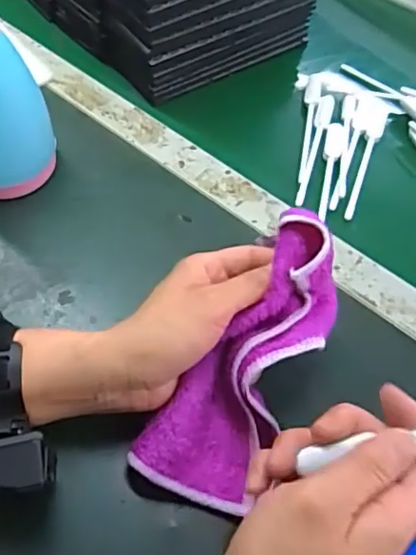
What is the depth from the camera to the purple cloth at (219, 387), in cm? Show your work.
Edges: (316, 214), (175, 495)
Real span parallel to the image plane ≈ 19.0 cm
Span in pixels = √((316 − 175)² + (495 − 214)²) = 314 px
Focal length ≈ 580 px
Distance from the camera = focal length × real span ÷ span in pixels = 580 × 19.0 ÷ 314 = 35.1 cm
